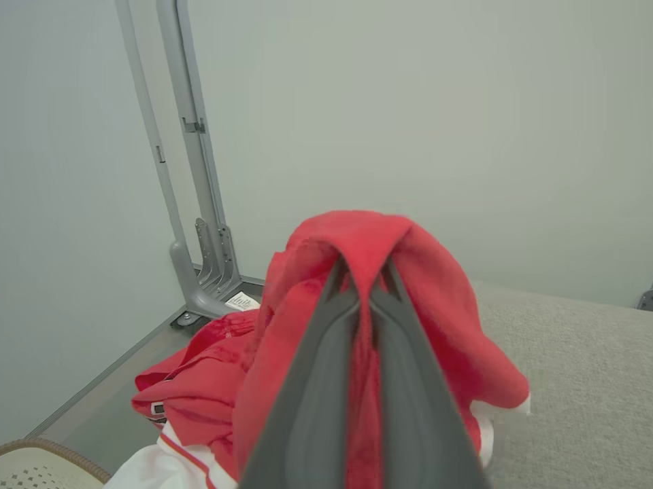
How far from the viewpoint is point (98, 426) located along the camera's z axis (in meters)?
0.631

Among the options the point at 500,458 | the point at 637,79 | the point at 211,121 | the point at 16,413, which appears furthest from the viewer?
the point at 211,121

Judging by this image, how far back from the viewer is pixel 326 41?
0.601 meters

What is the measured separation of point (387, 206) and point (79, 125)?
568mm

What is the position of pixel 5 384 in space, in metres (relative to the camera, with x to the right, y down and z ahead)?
(-0.496, 0.217, 0.532)

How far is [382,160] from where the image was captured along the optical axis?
661mm

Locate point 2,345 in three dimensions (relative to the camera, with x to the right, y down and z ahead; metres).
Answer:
(-0.490, 0.153, 0.521)

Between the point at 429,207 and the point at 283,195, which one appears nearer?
the point at 429,207

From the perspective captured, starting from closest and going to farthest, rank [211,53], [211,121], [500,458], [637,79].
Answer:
[500,458]
[637,79]
[211,53]
[211,121]

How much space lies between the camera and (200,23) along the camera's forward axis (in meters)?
0.673

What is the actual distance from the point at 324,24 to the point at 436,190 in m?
0.373

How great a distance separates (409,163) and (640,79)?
38.1cm

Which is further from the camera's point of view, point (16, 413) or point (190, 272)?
point (190, 272)

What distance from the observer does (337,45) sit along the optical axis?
597 millimetres

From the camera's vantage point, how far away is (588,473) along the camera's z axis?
20.4 cm

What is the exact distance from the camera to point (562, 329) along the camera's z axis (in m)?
0.324

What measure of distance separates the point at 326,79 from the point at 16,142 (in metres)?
0.500

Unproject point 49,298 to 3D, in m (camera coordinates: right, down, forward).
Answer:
(-0.455, 0.089, 0.572)

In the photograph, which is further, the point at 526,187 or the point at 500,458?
the point at 526,187

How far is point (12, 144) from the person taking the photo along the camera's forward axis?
48.7cm

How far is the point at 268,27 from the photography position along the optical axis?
628 mm

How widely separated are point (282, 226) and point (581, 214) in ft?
2.069

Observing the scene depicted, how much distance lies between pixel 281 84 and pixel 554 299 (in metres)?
0.608
